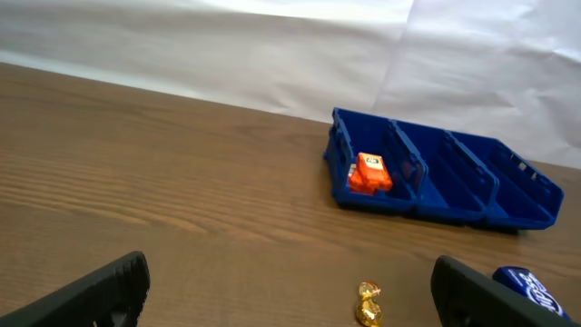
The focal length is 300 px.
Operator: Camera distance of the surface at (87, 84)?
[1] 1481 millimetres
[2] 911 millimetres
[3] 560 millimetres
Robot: [3] 560 millimetres
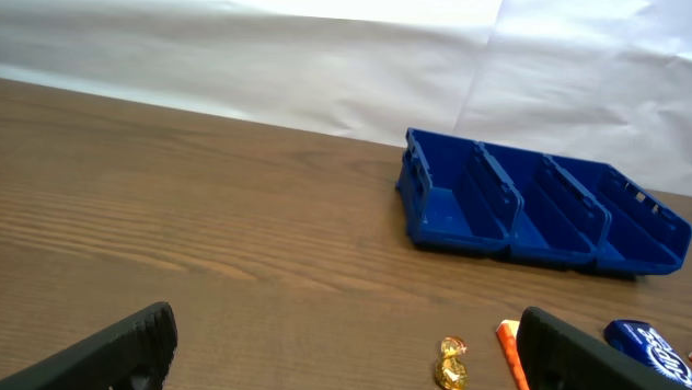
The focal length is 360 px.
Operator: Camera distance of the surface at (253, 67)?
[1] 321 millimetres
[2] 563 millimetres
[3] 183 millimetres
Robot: [2] 563 millimetres
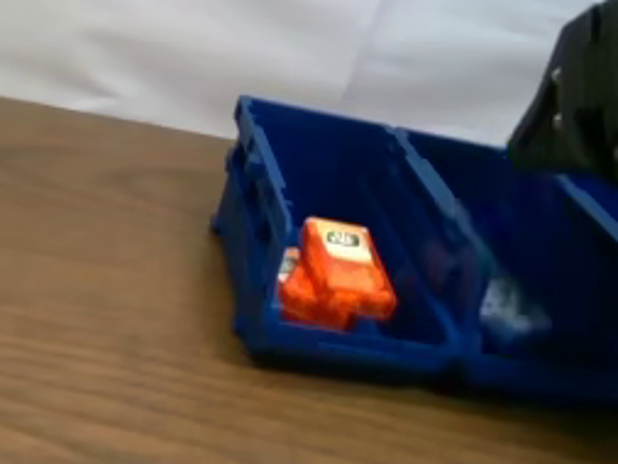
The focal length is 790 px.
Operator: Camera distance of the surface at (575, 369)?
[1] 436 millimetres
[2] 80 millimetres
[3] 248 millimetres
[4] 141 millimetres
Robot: [1] 436 millimetres
